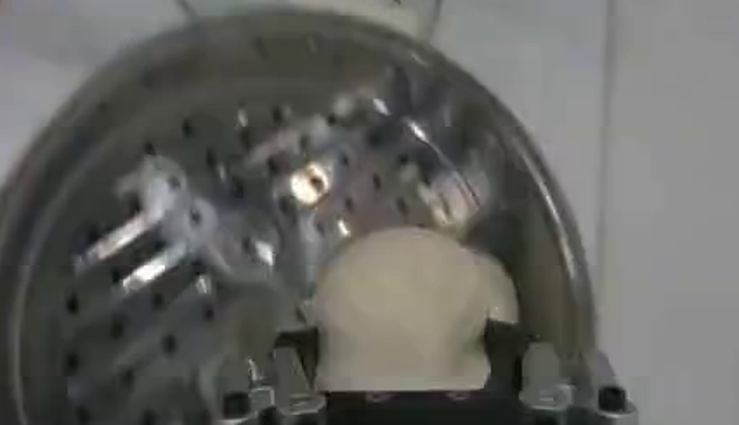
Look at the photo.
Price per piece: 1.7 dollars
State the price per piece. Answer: The price per piece is 1.7 dollars.
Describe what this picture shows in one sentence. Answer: A gripper with a pale, rounded object between its jaws is above a round, shiny metal tray with holes in it, on a whitish surface.
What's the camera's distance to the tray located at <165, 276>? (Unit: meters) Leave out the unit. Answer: 0.303
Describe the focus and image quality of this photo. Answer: The photo is blurry and low in detail, with bright reflections on the shiny metal.
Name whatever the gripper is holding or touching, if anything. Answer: a pale, rounded, smooth object
